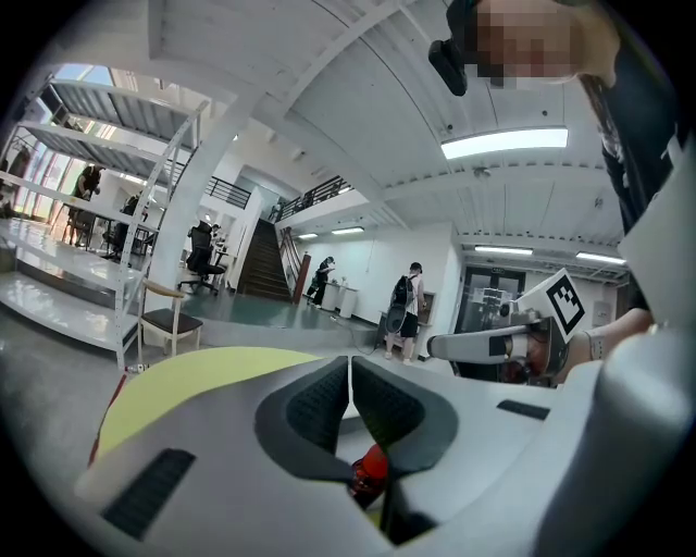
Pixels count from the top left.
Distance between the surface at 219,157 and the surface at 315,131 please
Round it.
~4 ft
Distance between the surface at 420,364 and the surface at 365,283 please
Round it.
~7 ft
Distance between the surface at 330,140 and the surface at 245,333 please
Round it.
~9 ft
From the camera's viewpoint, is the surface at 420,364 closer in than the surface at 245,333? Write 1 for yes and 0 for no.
0
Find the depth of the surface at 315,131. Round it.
~5 ft
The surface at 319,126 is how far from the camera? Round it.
~5 ft
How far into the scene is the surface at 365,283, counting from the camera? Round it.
~13 ft
